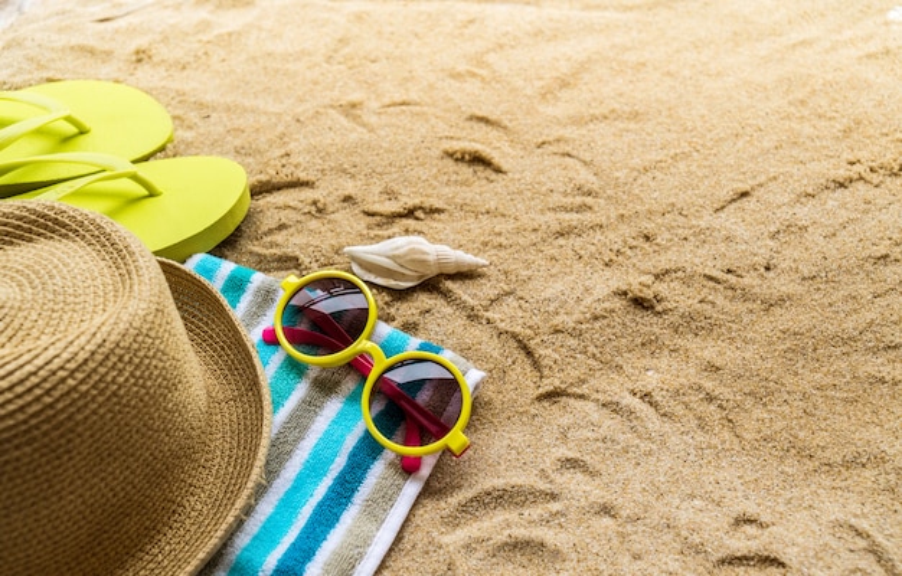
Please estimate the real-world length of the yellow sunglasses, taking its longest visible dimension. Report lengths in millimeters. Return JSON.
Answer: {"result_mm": 133}
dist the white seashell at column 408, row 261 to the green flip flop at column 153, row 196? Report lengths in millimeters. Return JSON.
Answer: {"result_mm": 175}
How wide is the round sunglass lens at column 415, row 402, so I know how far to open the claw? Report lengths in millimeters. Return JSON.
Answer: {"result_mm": 48}
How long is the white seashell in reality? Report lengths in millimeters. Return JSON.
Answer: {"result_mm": 81}
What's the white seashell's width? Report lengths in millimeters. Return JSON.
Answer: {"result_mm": 30}
